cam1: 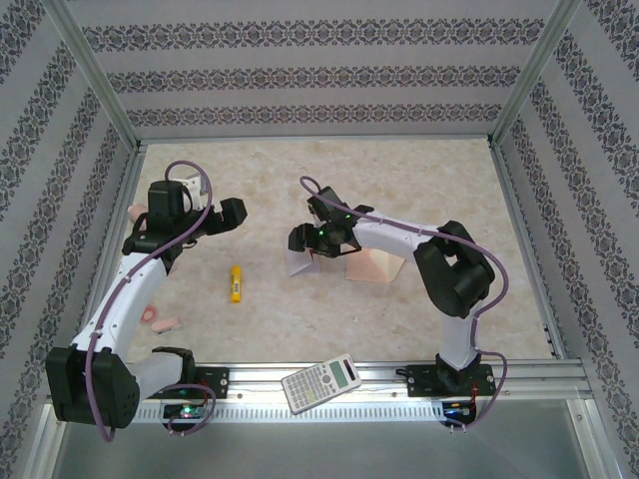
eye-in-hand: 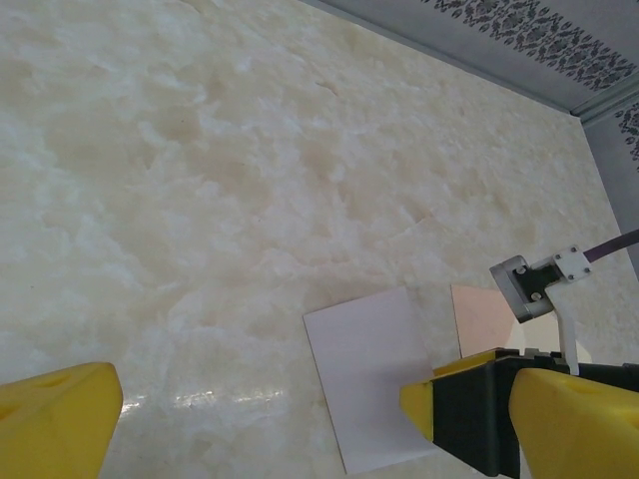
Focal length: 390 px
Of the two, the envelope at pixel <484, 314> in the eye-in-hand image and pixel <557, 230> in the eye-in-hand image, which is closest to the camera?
envelope at pixel <484, 314> in the eye-in-hand image
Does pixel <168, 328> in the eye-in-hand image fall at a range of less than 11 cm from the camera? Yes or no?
No.
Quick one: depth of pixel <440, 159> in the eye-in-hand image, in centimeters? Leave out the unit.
48
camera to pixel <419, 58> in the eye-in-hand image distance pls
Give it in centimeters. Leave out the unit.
53
